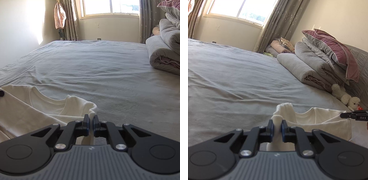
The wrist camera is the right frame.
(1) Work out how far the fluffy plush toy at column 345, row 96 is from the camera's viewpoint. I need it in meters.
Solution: Close to 0.772m.
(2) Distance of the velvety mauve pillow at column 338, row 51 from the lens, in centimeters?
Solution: 67.6cm.
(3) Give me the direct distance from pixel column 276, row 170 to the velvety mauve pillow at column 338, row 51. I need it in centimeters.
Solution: About 85.7cm, straight-line.
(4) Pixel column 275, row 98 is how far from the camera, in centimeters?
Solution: The camera is 42.0cm from pixel column 275, row 98.
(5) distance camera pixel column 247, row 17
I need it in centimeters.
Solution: Estimated at 191.4cm.
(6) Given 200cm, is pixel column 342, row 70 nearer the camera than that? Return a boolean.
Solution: true
